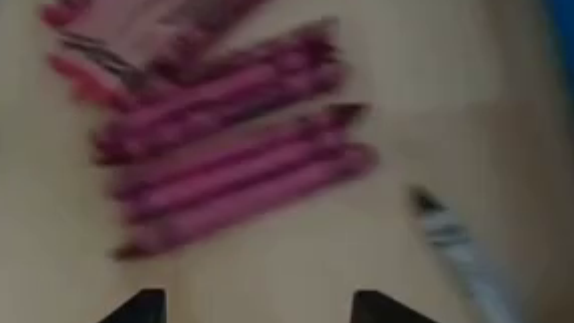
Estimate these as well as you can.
sensor-to-point (560, 11) distance = 0.23 metres.
sensor-to-point (400, 251) distance = 0.21 metres.
point (558, 191) distance from viewpoint = 0.22 metres.
